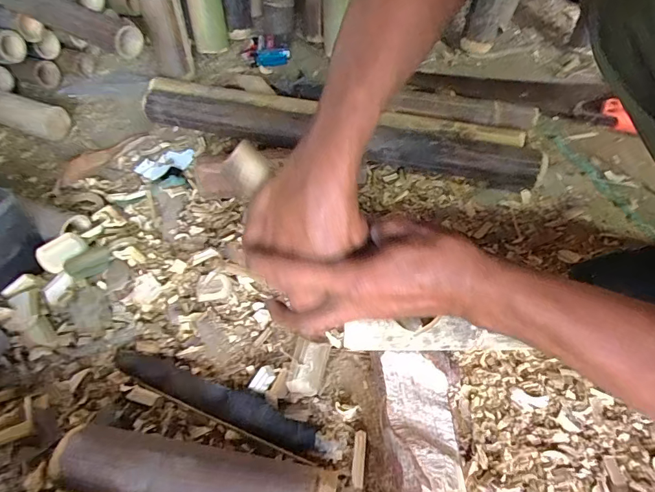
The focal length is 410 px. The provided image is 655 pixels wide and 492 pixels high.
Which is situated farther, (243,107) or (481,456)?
(243,107)

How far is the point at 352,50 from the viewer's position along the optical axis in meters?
0.287

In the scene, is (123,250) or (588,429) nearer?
(588,429)

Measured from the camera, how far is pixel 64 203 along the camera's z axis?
0.637 m

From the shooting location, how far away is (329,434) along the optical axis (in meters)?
0.436

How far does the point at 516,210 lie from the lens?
0.607m

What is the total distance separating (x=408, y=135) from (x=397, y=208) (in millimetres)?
112

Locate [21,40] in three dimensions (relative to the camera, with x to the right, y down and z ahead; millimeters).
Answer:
(-535, -359, 715)

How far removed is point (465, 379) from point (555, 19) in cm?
83.8

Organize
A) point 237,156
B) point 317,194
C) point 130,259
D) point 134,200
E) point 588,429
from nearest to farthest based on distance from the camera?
point 317,194, point 237,156, point 588,429, point 130,259, point 134,200

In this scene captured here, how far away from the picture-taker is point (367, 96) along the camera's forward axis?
0.283 m

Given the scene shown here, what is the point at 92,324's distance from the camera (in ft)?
1.667

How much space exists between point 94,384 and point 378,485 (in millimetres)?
339

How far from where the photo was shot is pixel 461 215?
60.5 cm

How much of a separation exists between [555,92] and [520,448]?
62.9 cm

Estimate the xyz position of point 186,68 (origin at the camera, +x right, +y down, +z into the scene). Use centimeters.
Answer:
(-28.0, -35.3, 81.5)

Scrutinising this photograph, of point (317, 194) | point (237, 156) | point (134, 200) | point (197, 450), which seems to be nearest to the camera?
point (317, 194)

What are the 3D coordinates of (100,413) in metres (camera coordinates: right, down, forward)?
(-0.251, 0.185, 0.452)

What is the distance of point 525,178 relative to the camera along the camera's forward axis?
23.82 inches

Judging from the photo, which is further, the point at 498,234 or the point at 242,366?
the point at 498,234

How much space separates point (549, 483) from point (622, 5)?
415 millimetres

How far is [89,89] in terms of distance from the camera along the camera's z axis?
0.824 metres

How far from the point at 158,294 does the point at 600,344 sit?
1.601ft
